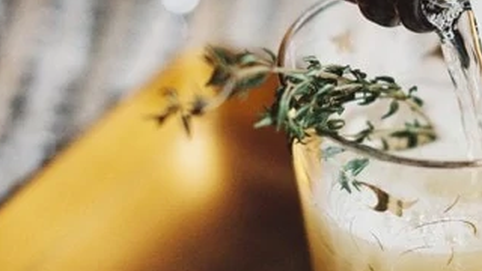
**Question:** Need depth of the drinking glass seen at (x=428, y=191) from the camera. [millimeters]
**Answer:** 461

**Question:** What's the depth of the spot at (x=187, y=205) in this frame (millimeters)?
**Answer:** 556

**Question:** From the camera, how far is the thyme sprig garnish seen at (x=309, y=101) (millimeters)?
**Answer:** 463

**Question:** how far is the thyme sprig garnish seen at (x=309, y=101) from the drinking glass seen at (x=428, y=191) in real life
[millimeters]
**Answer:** 37

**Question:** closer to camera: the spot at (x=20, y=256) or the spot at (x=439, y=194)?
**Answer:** spot at (x=439, y=194)

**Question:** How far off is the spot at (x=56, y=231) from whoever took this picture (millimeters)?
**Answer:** 541

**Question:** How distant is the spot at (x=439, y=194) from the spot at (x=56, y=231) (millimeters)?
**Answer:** 137

